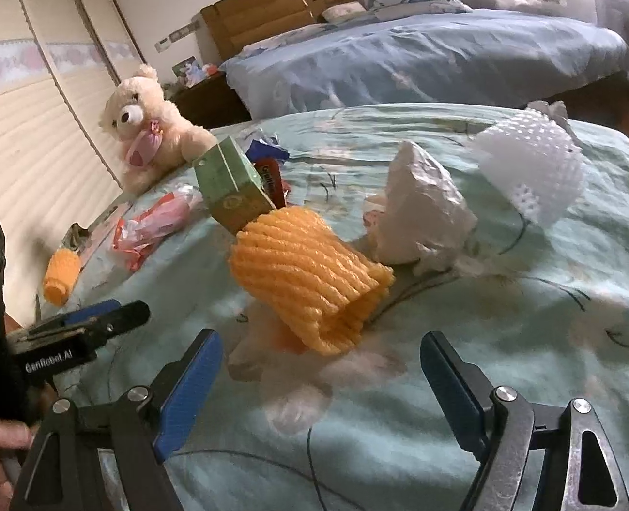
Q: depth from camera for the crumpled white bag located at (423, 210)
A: About 14.5 centimetres.
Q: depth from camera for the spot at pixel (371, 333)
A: About 15.7 centimetres.
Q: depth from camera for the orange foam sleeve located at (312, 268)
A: About 13.4 centimetres.
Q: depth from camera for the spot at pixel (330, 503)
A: About 9.9 centimetres.
